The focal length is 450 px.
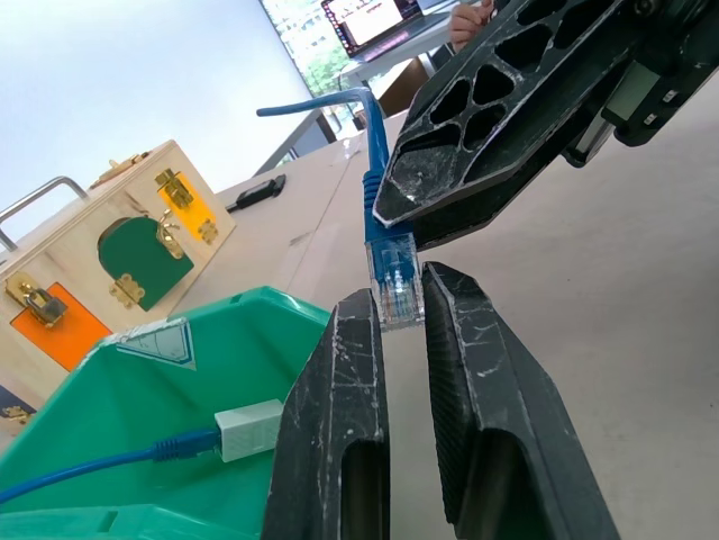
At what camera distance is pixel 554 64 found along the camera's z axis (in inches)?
3.45

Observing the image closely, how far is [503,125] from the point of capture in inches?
3.45

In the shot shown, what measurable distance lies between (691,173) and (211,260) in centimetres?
43.3

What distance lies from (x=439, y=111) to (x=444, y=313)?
0.046 m

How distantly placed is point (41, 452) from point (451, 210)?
0.221 m

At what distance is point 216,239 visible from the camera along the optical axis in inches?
20.10

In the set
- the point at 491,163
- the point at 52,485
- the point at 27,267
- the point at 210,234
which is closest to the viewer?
the point at 491,163

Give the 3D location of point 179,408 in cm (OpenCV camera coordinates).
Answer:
(-10.2, 7.8, 25.0)

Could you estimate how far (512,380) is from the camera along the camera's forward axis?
0.203 feet

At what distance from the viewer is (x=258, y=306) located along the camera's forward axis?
0.206 metres

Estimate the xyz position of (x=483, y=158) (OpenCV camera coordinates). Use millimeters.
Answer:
(25, -23, 90)

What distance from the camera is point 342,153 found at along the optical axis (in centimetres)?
58.2

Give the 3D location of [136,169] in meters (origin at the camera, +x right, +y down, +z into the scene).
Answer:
(-0.220, -0.100, 0.435)

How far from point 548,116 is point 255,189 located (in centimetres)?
52.9

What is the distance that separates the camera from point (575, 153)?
4.56 inches

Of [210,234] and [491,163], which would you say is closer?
[491,163]

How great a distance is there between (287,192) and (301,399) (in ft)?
1.706

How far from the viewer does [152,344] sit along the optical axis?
23.8cm

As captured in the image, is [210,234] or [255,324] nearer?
[255,324]

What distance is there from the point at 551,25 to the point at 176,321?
204 mm

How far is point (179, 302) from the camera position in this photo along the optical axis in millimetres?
447

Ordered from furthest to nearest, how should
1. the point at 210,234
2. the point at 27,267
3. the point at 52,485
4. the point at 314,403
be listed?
the point at 210,234 > the point at 27,267 > the point at 52,485 > the point at 314,403

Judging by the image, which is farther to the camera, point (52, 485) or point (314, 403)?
point (52, 485)
